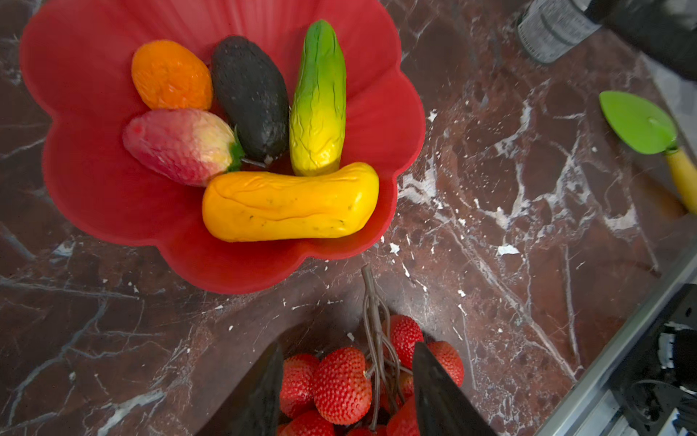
Can you estimate how wide the dark bumpy avocado actually is?
Options: 47 millimetres | 13 millimetres | 25 millimetres
47 millimetres
Estimate the camera's range to the red bowl.
Options: 154 millimetres | 329 millimetres
154 millimetres
the green-and-yellow fruit at <318, 112> vs the strawberry at <342, 391>, which is further away
Options: the green-and-yellow fruit | the strawberry
the green-and-yellow fruit
